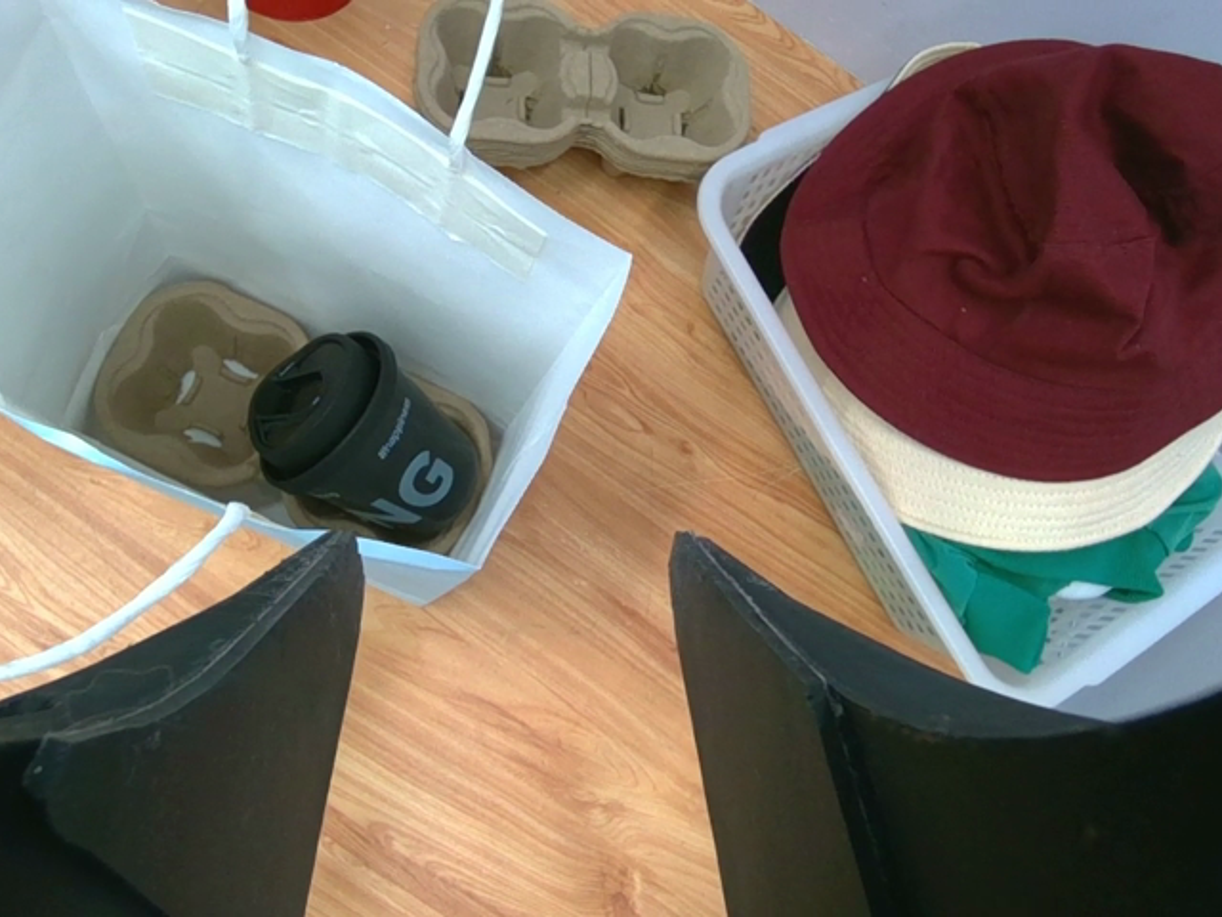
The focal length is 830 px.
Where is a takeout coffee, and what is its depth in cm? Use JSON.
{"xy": [358, 444], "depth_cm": 37.6}
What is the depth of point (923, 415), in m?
0.42
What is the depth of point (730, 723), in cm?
10.7
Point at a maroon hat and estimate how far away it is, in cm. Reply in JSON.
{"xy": [1041, 214], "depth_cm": 36.2}
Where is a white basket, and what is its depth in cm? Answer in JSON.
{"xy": [1104, 631], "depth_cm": 45.5}
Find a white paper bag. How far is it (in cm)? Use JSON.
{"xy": [121, 151], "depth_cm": 33.7}
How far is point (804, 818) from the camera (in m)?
0.08
